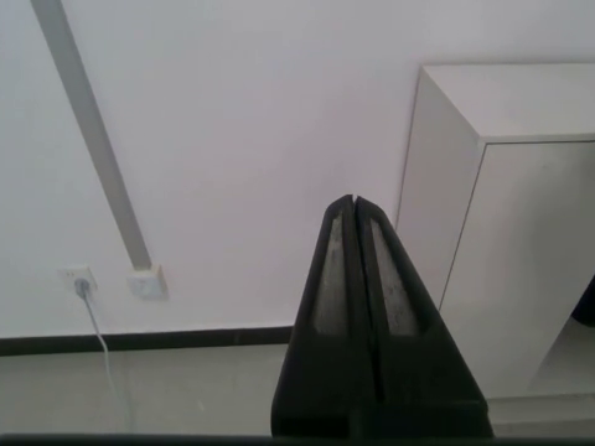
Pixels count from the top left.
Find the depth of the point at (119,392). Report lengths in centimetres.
114.6 centimetres
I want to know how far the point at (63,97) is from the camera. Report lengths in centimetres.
75.9 centimetres
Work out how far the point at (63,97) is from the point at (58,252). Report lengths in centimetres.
40.7 centimetres
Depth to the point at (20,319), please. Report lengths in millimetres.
1144 millimetres
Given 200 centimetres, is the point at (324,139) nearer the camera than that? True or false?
true
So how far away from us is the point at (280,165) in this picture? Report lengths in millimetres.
860 millimetres
